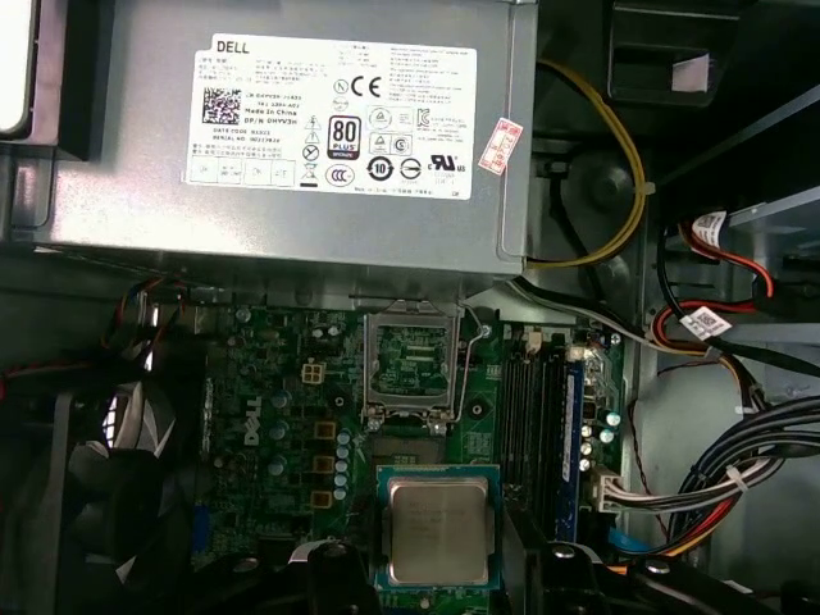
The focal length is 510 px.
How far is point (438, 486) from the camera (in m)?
0.149
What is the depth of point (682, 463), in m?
0.292
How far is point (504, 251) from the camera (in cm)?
13.8
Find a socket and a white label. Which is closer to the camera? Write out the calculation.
Socket: pixel (410, 365), depth: about 27.8 cm
White label: pixel (308, 128), depth: about 13.8 cm
Depths: 13.8 < 27.8
Closer: white label
